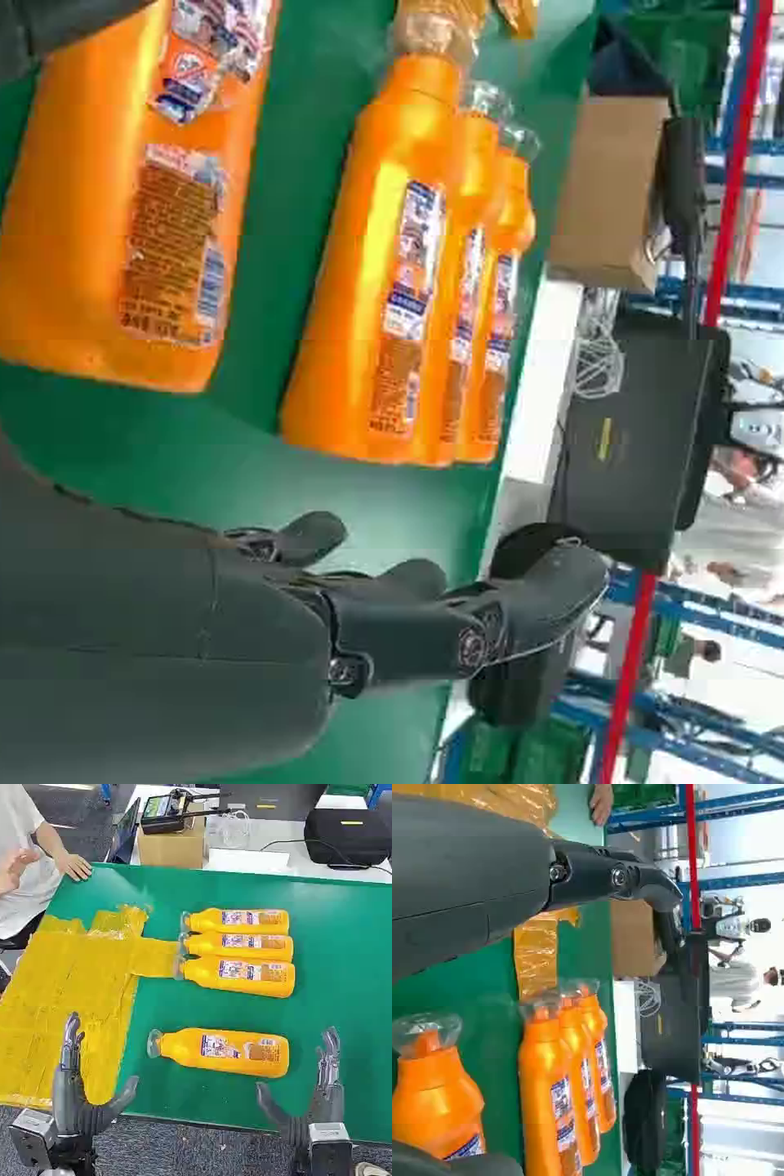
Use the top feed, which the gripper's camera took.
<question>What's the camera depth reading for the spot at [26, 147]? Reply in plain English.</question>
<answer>The spot at [26, 147] sits about 25.7 cm away.</answer>
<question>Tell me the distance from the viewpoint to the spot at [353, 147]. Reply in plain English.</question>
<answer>Somewhere near 45.6 cm.</answer>
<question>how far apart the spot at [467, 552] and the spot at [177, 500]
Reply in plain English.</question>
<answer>My estimate is 49.8 cm.</answer>
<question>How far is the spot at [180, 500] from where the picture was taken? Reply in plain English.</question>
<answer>Around 38.6 cm.</answer>
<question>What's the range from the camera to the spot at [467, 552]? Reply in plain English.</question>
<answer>I'd estimate 81.8 cm.</answer>
